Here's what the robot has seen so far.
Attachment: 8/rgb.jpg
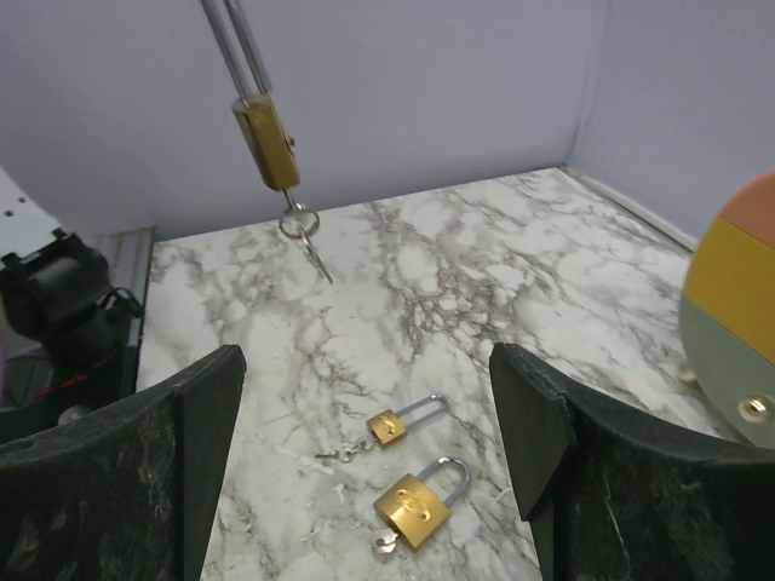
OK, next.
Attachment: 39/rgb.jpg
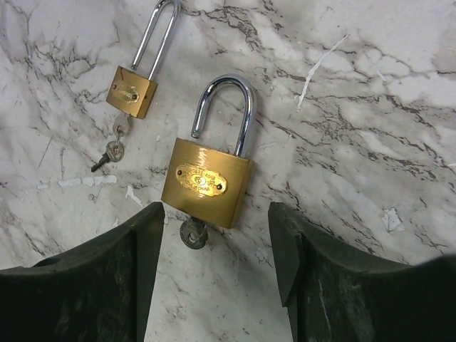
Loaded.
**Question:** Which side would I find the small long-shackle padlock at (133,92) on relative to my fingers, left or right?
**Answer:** Left.

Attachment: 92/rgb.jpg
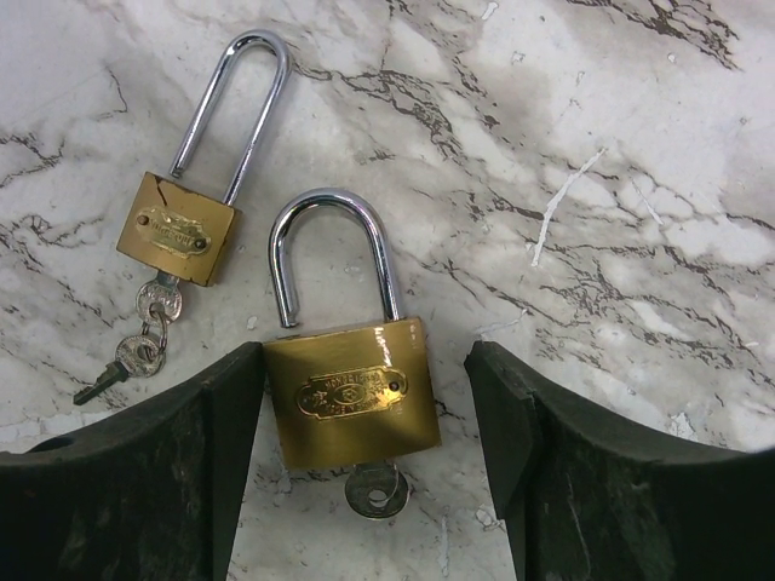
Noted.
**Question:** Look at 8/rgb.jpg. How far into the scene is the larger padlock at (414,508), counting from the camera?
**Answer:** 14.5 inches.

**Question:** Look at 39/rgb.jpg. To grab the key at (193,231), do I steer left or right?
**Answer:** Left.

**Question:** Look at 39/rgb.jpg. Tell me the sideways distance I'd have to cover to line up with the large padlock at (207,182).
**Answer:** Left by 0.2 inches.

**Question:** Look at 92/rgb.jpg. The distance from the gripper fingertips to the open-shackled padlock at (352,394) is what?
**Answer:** 0.6 inches.

